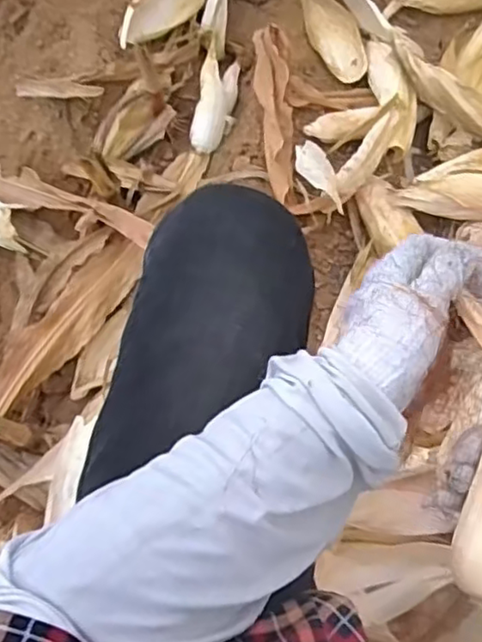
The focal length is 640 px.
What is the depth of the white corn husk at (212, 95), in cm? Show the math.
Edge pixels: (212, 49), (195, 151)
True span ≈ 16.7 cm
Span in the image = sqrt((212 - 195)^2 + (151 - 49)^2) = 103 px
Depth = focal length * true span / span in the image = 640 * 16.7 / 103 = 103.8 cm
